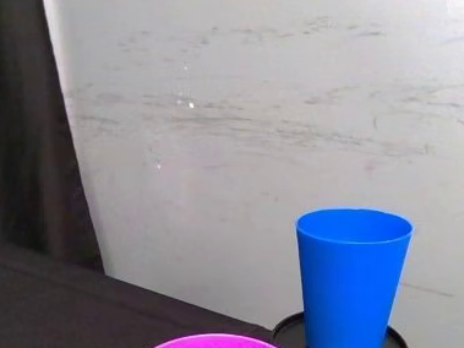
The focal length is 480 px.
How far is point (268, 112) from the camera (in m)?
0.710
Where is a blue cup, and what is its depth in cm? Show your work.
Location: (350, 248)
Endpoints: (303, 287), (397, 287)
Apparent size = 397 − 303 = 94 px
Physical size ≈ 5.0 cm
Depth = focal length × physical size ÷ apparent size = 480 × 5.0 ÷ 94 = 25.5 cm
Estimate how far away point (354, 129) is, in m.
0.636
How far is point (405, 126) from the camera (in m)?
0.593
